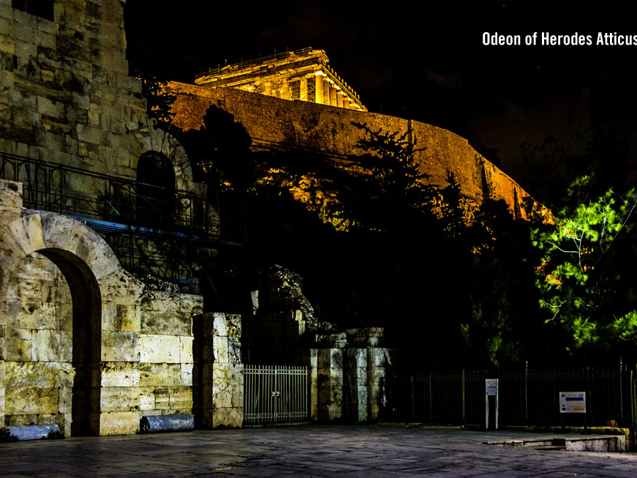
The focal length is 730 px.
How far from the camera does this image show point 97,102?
18817 mm

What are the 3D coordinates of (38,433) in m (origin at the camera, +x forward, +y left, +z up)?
(13.45, 5.12, -3.56)

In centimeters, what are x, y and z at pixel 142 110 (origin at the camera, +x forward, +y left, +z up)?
(2005, 479, 349)

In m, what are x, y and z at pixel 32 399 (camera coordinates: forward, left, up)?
(13.98, 5.44, -3.04)

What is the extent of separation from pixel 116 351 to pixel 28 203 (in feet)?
14.7

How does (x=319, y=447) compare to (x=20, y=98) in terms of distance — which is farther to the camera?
(x=20, y=98)

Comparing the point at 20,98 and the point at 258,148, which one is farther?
the point at 258,148

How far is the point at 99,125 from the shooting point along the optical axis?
18785 mm

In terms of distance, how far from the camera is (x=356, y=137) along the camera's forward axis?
66.8 metres

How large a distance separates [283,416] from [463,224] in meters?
26.7

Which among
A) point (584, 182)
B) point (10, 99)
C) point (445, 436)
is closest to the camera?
point (445, 436)

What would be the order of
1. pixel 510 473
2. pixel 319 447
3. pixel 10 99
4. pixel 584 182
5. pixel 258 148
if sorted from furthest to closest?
1. pixel 258 148
2. pixel 584 182
3. pixel 10 99
4. pixel 319 447
5. pixel 510 473

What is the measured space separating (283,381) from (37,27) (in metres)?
10.4

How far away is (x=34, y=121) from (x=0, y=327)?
6.36 m

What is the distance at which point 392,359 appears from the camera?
743 inches

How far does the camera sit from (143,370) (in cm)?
1539

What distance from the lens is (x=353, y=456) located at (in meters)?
10.4

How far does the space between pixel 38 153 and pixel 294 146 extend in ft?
151

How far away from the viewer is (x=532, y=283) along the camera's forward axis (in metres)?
24.5

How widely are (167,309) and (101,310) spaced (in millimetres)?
1767

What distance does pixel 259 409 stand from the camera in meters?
17.5

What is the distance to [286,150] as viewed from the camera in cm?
6201

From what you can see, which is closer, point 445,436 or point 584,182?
point 445,436
